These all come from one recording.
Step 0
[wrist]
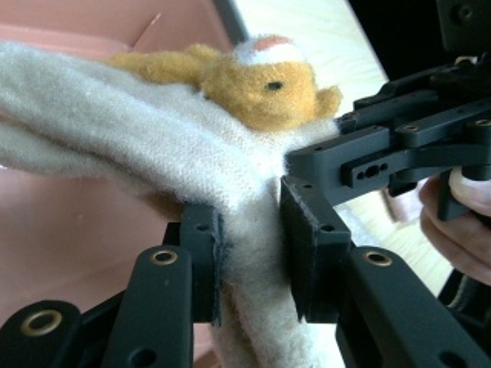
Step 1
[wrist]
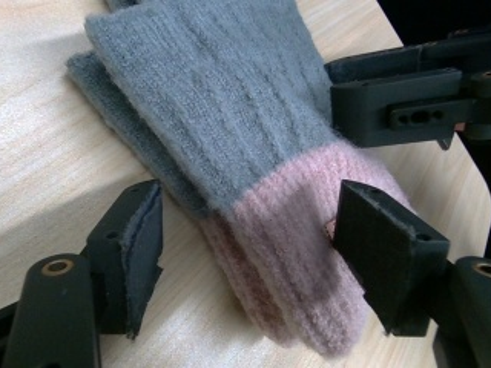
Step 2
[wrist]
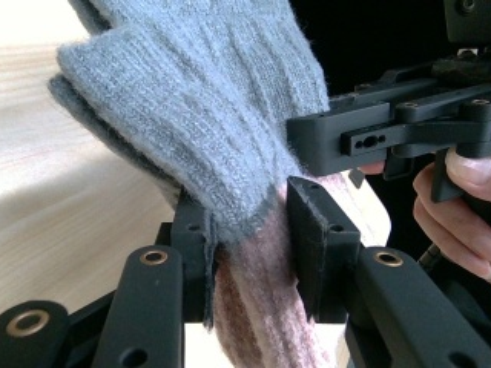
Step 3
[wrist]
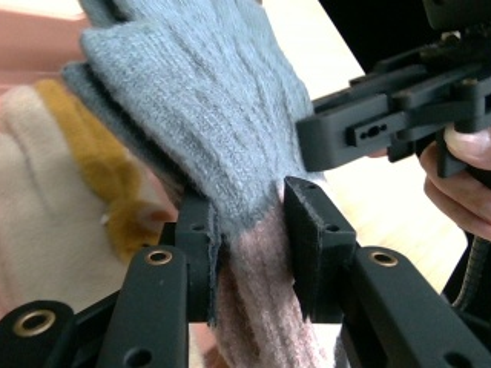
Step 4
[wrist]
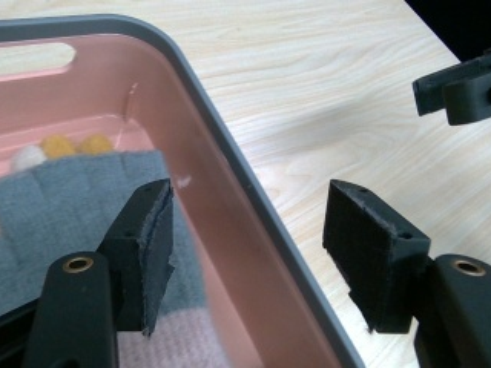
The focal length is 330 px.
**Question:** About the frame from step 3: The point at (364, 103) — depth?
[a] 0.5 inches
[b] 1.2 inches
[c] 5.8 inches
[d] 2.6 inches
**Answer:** [c] 5.8 inches

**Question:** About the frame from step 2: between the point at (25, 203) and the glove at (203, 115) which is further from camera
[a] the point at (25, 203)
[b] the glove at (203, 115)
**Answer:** [a] the point at (25, 203)

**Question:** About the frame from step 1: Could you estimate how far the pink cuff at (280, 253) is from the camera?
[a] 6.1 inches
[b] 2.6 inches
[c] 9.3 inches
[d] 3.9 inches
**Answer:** [d] 3.9 inches

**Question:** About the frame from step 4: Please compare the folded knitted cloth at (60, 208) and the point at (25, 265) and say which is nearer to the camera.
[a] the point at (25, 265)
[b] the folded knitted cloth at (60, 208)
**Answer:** [a] the point at (25, 265)

